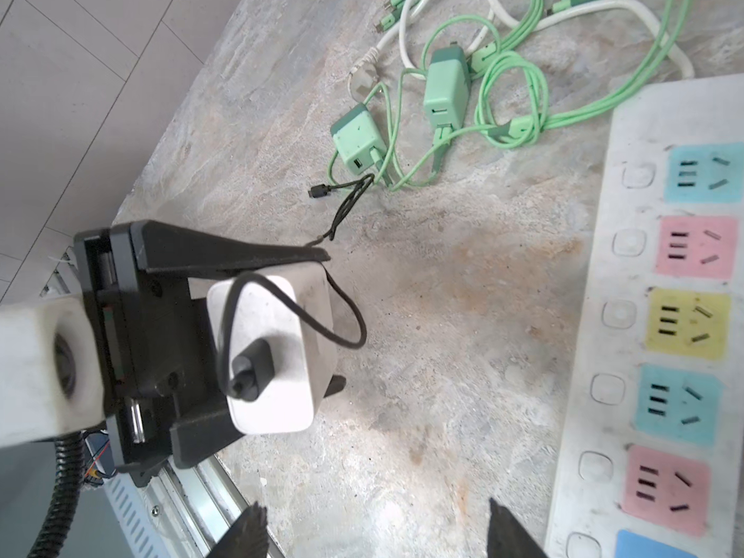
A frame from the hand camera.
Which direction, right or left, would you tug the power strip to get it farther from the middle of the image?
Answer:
right
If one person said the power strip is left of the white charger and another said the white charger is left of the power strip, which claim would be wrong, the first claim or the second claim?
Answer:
the first claim
